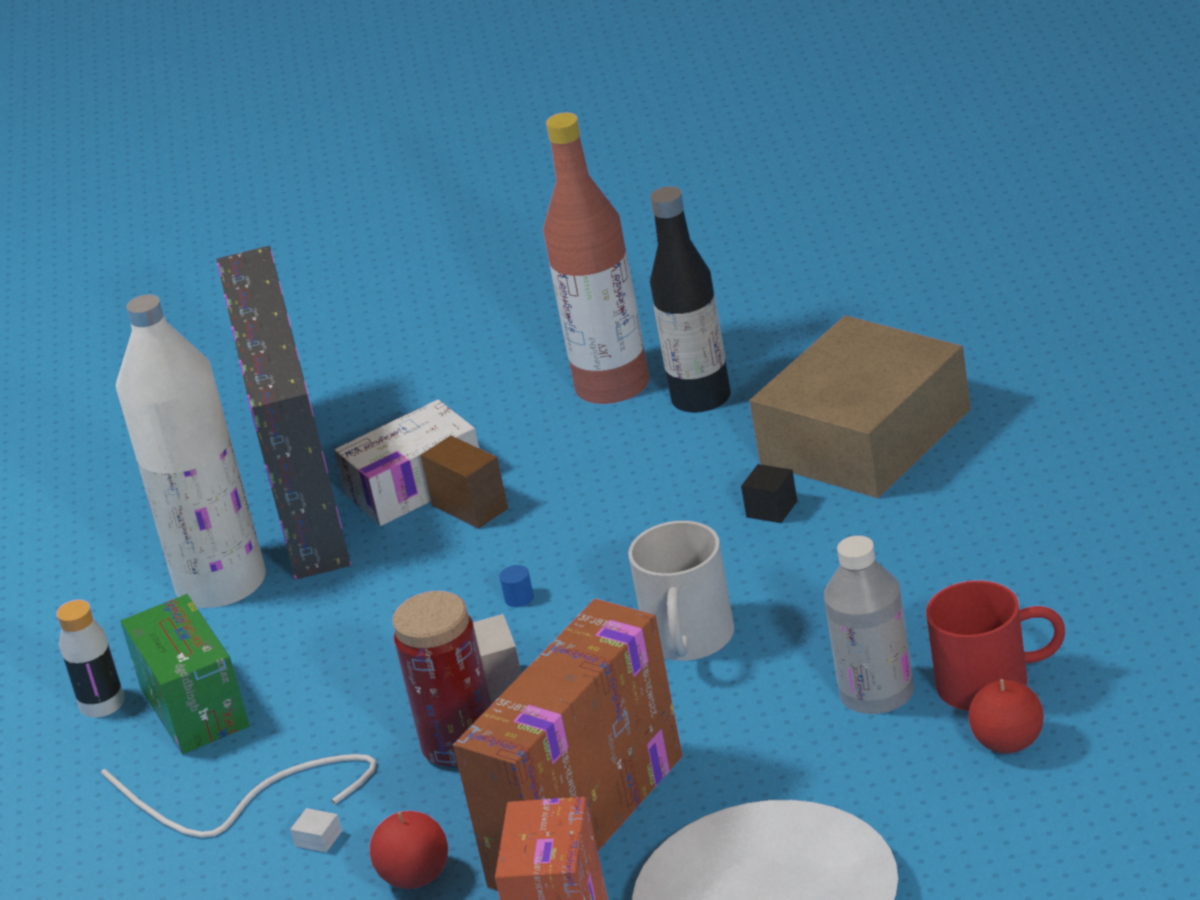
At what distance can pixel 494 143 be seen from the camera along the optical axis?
3.822m

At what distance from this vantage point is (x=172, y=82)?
13.400 feet

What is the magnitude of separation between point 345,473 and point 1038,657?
745mm

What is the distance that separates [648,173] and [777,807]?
112.8cm

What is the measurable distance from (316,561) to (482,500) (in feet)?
0.547

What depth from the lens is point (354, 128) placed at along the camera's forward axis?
3908 millimetres

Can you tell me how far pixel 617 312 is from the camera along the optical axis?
3.282m

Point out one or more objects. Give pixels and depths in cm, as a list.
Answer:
- jar [440,671]: 283.3 cm
- mug [683,588]: 292.6 cm

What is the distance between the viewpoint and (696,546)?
9.811ft

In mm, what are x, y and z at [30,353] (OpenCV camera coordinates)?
(-610, -103, 3601)

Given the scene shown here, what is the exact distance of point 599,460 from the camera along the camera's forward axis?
3.254m

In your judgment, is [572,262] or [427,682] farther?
[572,262]

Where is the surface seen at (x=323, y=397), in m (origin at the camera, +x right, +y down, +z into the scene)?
(-0.282, -0.054, 3.431)

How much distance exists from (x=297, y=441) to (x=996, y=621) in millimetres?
671

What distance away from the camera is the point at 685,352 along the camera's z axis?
3.256 metres

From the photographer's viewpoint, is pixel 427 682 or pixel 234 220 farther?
pixel 234 220

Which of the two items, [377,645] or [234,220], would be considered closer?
[377,645]

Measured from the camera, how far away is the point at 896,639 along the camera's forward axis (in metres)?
2.833
